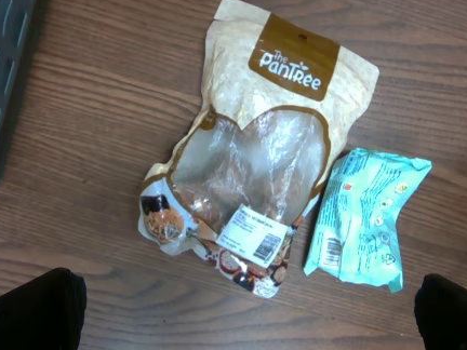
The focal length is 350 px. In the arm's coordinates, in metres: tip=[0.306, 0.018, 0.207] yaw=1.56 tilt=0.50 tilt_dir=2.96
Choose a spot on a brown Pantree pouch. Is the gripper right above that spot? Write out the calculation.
Brown Pantree pouch: pixel (228, 197)
Spot straight below the gripper: (224, 216)
Offset right in the picture ≈ 0.004 m
Offset up in the picture ≈ 0.015 m
Picture right, in the arm's axes = (cos(yaw), sin(yaw)) = (cos(1.56), sin(1.56)) = (0.011, 1.000)
Picture up, in the arm's axes = (-sin(yaw), cos(yaw)) = (-1.000, 0.011)
Move = offset right · picture right + offset up · picture up = 0.004 · (0.011, 1.000) + 0.015 · (-1.000, 0.011) = (-0.015, 0.004) m
Goal = tip + move = (0.306, 0.018) + (-0.015, 0.004) = (0.291, 0.022) m
Distance to move = √((-0.015)² + 0.004²) = 0.016 m
Lined up (within 0.02 m)? 0.016 < 0.02, so yes
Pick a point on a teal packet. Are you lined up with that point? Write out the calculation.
Teal packet: pixel (377, 178)
Spot straight below the gripper: (224, 216)
Offset right in the picture ≈ 0.125 m
Offset up in the picture ≈ 0.031 m
Picture right, in the arm's axes = (cos(yaw), sin(yaw)) = (cos(1.56), sin(1.56)) = (0.011, 1.000)
Picture up, in the arm's axes = (-sin(yaw), cos(yaw)) = (-1.000, 0.011)
Move = offset right · picture right + offset up · picture up = 0.125 · (0.011, 1.000) + 0.031 · (-1.000, 0.011) = (-0.030, 0.125) m
Goal = tip + move = (0.306, 0.018) + (-0.030, 0.125) = (0.276, 0.143) m
Distance to move = √((-0.030)² + 0.125²) = 0.129 m
Lined up (within 0.02 m)? 0.129 ≥ 0.02, so no
